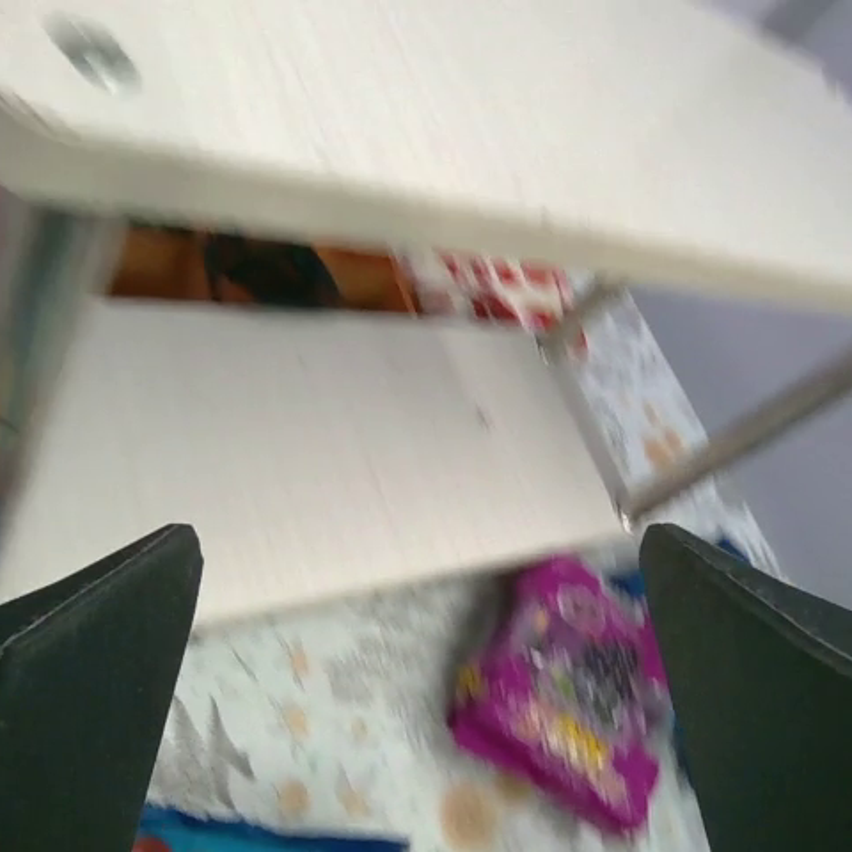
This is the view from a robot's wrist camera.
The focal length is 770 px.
Measured across, the magenta bag seen at column 560, row 714 comes to 13 centimeters.
From the viewpoint of this photo, the magenta bag seen at column 560, row 714 is 47 centimeters away.
